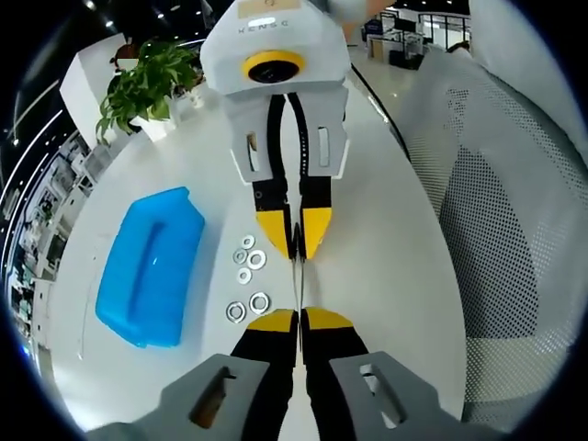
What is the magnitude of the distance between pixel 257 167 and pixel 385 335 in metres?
0.155

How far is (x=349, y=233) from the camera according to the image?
0.173 m

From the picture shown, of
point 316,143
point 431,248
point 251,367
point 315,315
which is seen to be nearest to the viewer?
point 251,367

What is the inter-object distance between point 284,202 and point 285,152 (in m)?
0.151

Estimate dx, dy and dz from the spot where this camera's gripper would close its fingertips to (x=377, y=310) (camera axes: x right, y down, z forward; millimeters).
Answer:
(58, 10, 14)

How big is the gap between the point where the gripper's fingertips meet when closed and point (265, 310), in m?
0.045

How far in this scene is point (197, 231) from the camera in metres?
0.199

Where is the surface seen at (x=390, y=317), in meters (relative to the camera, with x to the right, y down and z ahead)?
(0.071, 0.074, 0.123)

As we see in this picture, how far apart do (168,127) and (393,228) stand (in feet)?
2.247

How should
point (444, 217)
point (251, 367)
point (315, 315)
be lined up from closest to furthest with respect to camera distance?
point (251, 367) < point (315, 315) < point (444, 217)

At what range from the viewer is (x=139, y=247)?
200 mm

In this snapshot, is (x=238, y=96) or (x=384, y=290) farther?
(x=384, y=290)

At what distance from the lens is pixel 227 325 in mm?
142

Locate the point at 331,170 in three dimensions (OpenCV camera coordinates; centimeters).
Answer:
(2.2, -3.4, 12.5)

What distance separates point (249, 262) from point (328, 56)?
0.169 meters

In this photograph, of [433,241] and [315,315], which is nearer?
[315,315]

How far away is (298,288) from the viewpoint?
15.3 cm

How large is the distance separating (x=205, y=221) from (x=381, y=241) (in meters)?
0.197

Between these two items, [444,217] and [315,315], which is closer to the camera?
[315,315]

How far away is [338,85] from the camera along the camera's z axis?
3.92 inches

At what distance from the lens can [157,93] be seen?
341 mm

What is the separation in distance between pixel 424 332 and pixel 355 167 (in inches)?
7.49

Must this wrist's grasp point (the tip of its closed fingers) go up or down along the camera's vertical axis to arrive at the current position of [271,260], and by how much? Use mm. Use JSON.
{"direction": "up", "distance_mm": 23}

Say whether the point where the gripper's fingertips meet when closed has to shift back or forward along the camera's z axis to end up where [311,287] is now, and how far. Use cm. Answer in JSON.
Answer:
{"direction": "forward", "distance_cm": 3.6}

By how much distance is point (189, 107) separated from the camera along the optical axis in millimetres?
663

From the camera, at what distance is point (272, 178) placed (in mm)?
130

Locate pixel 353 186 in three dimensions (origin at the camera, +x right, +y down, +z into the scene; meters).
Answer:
(0.061, -0.038, 0.205)
